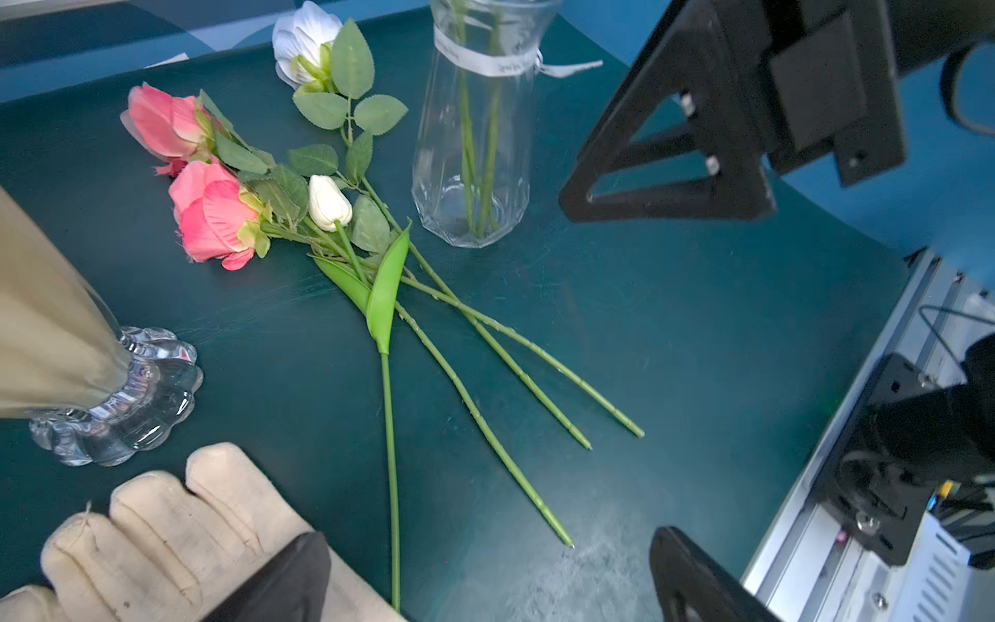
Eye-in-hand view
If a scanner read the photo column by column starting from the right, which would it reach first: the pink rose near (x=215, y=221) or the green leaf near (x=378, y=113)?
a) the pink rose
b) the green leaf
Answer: b
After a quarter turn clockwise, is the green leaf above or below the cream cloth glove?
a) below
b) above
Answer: a
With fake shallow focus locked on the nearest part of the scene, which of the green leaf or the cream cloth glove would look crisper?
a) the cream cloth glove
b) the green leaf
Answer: a
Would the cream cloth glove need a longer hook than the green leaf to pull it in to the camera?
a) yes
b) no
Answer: b
